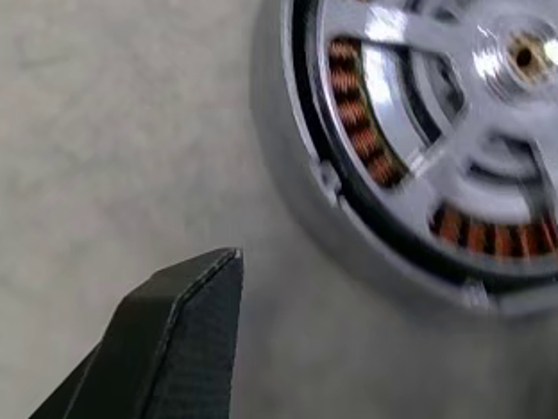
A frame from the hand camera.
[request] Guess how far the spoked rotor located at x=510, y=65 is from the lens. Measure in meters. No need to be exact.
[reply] 0.13
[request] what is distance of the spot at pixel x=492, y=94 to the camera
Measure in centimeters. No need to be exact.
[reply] 13
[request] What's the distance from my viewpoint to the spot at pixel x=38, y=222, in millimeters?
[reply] 128
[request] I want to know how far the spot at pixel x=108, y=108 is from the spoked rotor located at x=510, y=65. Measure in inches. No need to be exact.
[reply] 3
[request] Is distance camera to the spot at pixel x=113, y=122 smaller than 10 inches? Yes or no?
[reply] Yes
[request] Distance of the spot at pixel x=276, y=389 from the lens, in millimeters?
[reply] 133
